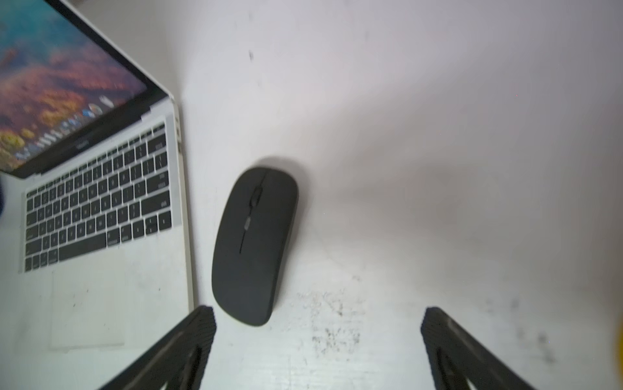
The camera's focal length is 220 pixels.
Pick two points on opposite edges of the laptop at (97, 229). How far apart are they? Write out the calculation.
True size ≈ 29.9 cm
Edges: (97, 30), (97, 358)
Size in the image = 358 - 30 = 328 px
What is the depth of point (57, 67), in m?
0.19
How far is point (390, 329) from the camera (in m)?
0.14
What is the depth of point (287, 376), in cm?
16.1
